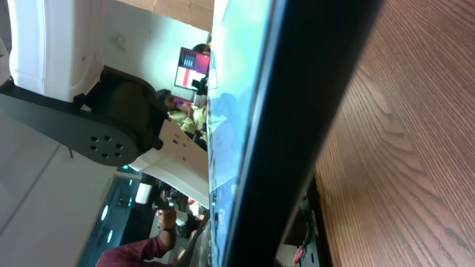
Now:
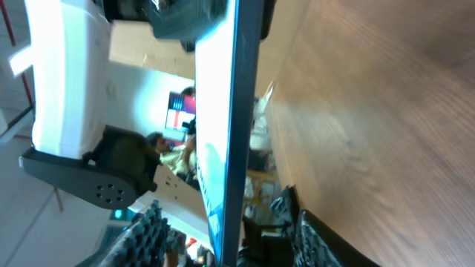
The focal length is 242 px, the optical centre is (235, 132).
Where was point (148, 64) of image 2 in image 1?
[159, 8]
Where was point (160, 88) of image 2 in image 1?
[171, 44]
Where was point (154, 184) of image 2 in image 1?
[160, 141]
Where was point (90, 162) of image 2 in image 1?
[83, 107]
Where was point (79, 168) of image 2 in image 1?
[70, 113]
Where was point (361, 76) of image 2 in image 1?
[420, 33]
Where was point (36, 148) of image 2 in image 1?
[15, 83]
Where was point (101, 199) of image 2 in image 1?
[96, 152]
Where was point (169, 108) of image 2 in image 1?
[179, 65]
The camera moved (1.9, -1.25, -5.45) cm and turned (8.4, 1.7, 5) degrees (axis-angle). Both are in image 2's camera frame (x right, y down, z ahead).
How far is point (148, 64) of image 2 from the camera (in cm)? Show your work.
Match in image 1: (159, 8)
Lens distortion: small
Corrected for the turn = (159, 8) rotated by (-8.4, -1.7, -5) degrees = (147, 56)
Shift in y = 56 − 64 = -8 px, too small to triangulate
Estimated depth ≈ 77.0 cm
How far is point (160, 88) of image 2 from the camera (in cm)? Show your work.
Match in image 1: (171, 44)
Lens distortion: small
Corrected for the turn = (171, 44) rotated by (-8.4, -1.7, -5) degrees = (160, 88)
Shift in x = 160 − 160 = 0 px, too small to triangulate
Estimated depth ≈ 393.9 cm
